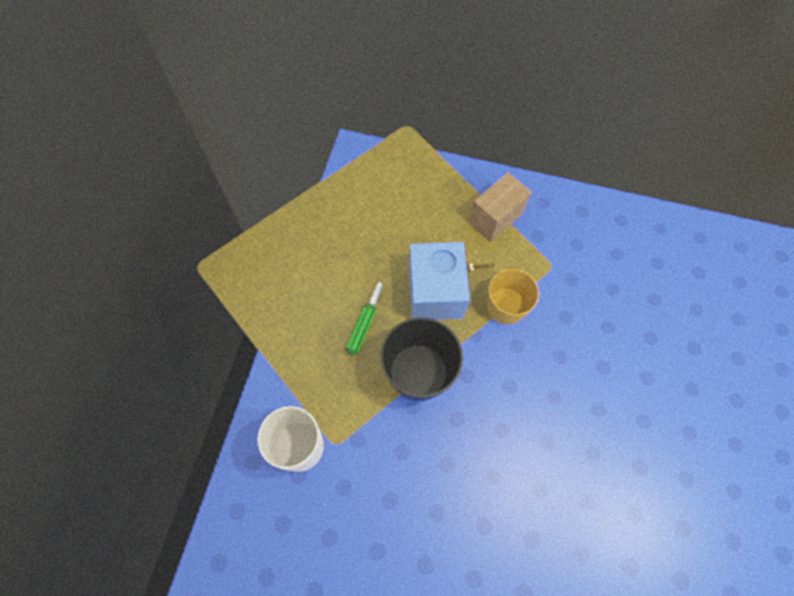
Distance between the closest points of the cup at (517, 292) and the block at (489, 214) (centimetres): 7.1 cm
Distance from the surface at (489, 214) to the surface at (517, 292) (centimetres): 11.7 cm
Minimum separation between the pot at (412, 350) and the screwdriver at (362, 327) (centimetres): 4.5 cm
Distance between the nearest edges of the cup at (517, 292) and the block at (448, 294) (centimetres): 2.9 cm
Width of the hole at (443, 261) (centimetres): 3.6 cm
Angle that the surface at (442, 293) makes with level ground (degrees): 0 deg
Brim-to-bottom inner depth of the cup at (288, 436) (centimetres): 8.0 cm
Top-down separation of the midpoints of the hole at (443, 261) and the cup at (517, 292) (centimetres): 10.0 cm
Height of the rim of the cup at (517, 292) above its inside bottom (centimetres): 5.0 cm
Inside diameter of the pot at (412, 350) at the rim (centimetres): 9.4 cm
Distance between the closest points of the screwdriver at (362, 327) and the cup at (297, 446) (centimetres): 10.3 cm
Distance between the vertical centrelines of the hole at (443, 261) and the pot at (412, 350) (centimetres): 13.7 cm
